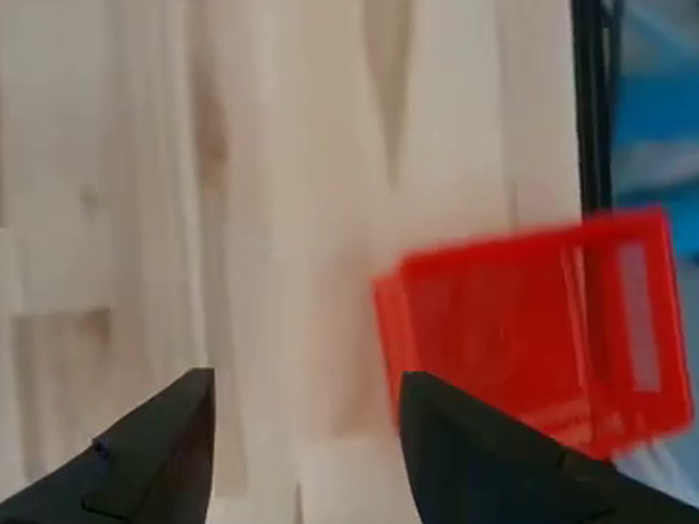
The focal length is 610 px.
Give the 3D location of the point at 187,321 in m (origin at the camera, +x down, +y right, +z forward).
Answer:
(0.029, -0.079, 0.285)

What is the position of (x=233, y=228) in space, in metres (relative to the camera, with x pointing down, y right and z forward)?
(-0.017, -0.058, 0.297)

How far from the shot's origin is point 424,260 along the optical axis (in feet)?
1.03

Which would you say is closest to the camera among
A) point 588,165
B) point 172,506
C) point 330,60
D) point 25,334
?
point 172,506

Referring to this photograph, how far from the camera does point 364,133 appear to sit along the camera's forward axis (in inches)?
12.95

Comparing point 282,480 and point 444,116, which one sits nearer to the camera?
point 282,480

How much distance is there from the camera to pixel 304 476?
30.6cm

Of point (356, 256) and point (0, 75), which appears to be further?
point (356, 256)

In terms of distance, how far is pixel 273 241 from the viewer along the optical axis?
1.001 feet

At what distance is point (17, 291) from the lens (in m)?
0.25

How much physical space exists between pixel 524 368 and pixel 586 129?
0.15m

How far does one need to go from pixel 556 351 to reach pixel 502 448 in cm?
29.3

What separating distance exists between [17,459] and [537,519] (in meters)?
0.26

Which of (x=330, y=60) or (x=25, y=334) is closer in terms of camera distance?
(x=25, y=334)

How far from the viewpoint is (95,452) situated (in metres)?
0.07

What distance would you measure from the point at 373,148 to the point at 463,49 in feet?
0.27

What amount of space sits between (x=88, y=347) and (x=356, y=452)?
0.15 meters

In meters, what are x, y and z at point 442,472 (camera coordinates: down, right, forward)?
(0.031, 0.013, 0.088)

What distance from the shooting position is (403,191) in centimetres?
33.8

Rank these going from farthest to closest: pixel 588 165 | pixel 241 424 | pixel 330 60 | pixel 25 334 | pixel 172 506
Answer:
pixel 588 165, pixel 330 60, pixel 241 424, pixel 25 334, pixel 172 506

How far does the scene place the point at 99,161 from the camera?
27.1cm

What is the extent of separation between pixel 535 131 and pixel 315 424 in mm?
213

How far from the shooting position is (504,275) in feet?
1.13
